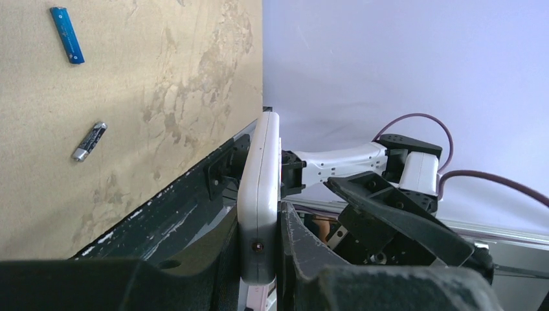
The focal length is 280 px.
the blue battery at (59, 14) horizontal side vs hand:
left
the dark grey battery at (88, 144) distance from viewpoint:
25.6 centimeters
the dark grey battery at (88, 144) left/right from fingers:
left: 16.9 centimeters
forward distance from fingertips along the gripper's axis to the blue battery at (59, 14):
15.1 centimeters
